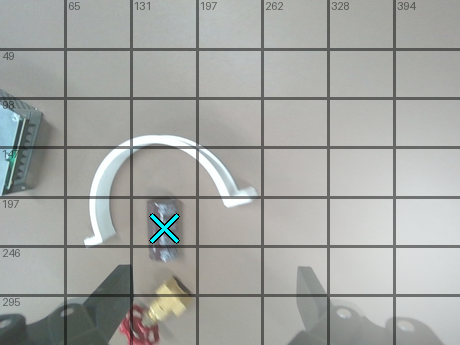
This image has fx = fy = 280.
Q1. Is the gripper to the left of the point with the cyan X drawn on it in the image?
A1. no

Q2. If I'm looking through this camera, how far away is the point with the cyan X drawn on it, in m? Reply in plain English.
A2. The distance from the camera to the point with the cyan X drawn on it is 0.277 meters.

